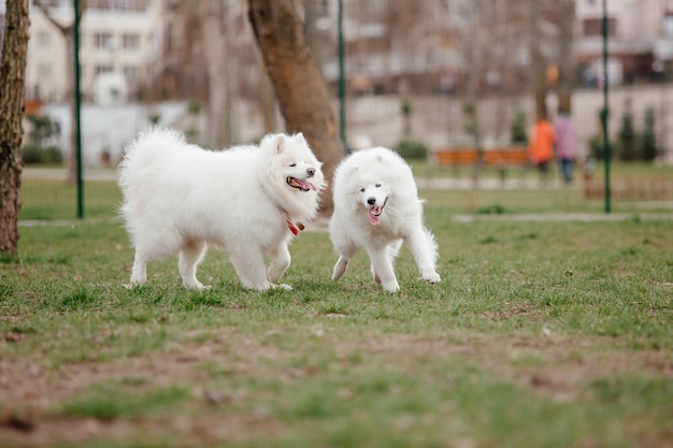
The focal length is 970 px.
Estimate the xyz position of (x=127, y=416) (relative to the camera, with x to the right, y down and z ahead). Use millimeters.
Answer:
(-968, 891, 4500)

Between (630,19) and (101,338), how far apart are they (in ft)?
130

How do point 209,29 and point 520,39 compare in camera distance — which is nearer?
point 209,29

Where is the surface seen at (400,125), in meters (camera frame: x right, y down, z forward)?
(3.09, -4.78, 46.97)

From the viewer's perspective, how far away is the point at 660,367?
541 cm

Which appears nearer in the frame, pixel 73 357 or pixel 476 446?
pixel 476 446

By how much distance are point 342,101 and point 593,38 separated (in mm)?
52446

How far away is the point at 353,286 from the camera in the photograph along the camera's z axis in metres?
8.77

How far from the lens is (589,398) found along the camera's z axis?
4746 mm

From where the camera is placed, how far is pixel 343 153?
14492 millimetres

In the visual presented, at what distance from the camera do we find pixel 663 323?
670cm

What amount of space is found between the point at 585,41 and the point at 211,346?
63.9 m

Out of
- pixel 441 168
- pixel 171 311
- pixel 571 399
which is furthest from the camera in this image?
pixel 441 168

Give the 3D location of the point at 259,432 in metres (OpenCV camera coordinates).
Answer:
(-0.33, 0.91, 4.23)

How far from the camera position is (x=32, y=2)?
74.8 ft

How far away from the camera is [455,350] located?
19.2ft

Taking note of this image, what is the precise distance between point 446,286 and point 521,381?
11.4 feet

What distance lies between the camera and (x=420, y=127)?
1875 inches

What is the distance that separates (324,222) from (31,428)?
10.5 metres

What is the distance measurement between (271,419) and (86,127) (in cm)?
3128

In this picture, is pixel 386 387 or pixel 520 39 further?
pixel 520 39

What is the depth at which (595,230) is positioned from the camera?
13.8 metres

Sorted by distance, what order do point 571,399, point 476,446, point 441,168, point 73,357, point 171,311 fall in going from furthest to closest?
point 441,168
point 171,311
point 73,357
point 571,399
point 476,446
